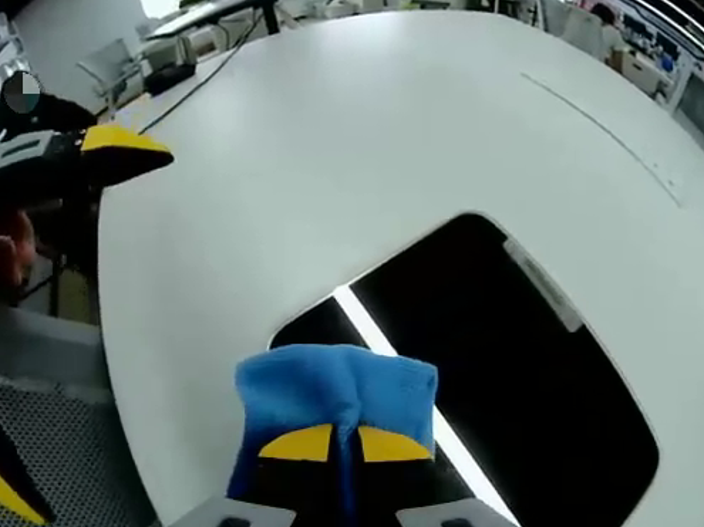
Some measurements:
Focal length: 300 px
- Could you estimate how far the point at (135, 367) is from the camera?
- About 147 mm.
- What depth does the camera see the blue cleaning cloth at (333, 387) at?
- About 120 mm.
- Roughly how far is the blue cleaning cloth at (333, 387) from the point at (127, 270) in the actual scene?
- About 188 mm.
